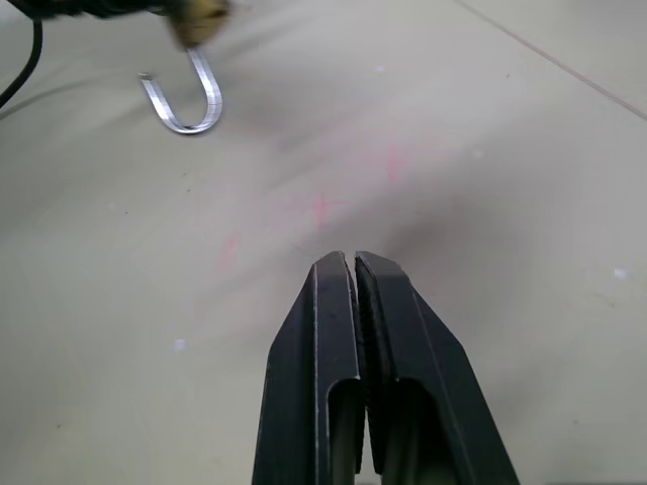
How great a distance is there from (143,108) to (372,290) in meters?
0.232

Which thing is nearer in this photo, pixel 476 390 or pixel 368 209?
pixel 476 390

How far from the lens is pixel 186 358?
0.172 meters

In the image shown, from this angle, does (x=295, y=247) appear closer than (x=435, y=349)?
No

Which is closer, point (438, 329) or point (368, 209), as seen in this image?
point (438, 329)

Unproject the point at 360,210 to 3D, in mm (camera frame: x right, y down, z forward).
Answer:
(22, -16, 210)

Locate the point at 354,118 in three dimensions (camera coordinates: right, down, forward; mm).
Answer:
(22, -75, 242)

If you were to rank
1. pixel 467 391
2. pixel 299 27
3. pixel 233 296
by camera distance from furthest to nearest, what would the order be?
pixel 299 27
pixel 233 296
pixel 467 391

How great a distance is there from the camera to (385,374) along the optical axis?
61 millimetres

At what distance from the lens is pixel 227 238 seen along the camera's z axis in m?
0.205

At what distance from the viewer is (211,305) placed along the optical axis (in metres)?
0.186

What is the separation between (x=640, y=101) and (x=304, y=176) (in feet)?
0.681

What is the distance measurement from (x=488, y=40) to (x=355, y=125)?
0.408ft

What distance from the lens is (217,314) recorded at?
18.3 cm

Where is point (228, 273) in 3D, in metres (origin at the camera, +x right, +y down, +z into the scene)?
(-0.043, 0.015, 0.195)

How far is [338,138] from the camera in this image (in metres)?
0.235

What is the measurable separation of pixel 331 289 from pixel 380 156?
164mm

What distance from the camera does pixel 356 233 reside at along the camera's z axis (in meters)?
0.203

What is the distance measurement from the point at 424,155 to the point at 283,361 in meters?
0.186

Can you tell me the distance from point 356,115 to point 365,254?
172 millimetres

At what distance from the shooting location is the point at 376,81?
0.258 m

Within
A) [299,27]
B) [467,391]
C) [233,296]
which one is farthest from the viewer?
[299,27]

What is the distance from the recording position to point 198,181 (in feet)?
0.735
